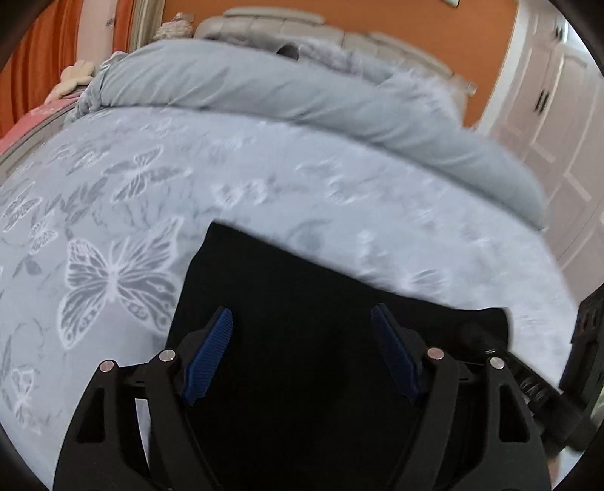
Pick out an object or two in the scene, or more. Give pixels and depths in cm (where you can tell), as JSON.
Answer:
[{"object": "rolled grey duvet", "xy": [302, 94], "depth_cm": 46.7}, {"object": "padded headboard", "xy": [302, 27]}, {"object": "pale blue butterfly-print bedsheet", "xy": [113, 211], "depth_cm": 20.7}]

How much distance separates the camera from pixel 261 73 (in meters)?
0.462

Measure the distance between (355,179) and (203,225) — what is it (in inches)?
9.86

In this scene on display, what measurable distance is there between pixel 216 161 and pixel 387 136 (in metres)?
0.400

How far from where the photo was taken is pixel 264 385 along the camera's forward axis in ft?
0.390

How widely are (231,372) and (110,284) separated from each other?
138 millimetres

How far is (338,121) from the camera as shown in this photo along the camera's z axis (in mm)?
485

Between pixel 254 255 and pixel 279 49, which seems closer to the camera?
pixel 254 255

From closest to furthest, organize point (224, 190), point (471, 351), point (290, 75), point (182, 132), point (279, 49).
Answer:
1. point (471, 351)
2. point (224, 190)
3. point (182, 132)
4. point (290, 75)
5. point (279, 49)

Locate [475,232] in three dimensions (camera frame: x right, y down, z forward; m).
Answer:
(0.340, -0.025, 0.357)

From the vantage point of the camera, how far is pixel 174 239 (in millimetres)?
204

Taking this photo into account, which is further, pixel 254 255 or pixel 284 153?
pixel 284 153

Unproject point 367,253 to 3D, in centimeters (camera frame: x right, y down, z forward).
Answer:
(7.3, 0.9, 24.8)

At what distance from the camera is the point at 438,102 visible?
79.7cm

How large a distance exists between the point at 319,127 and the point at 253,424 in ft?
1.833

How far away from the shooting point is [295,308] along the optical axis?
152 millimetres

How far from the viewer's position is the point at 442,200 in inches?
15.98

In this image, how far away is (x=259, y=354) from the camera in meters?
0.130
